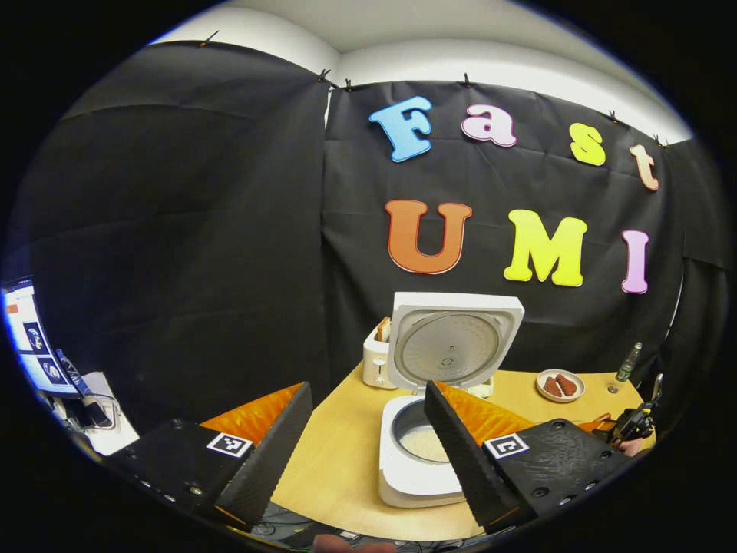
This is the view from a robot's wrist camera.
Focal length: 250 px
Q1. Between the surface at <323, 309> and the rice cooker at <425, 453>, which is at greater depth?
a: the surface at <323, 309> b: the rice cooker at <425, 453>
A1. a: the surface at <323, 309>

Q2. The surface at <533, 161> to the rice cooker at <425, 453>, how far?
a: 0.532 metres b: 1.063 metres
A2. b: 1.063 metres

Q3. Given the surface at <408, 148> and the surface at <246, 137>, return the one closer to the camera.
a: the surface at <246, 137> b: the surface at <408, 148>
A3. a: the surface at <246, 137>

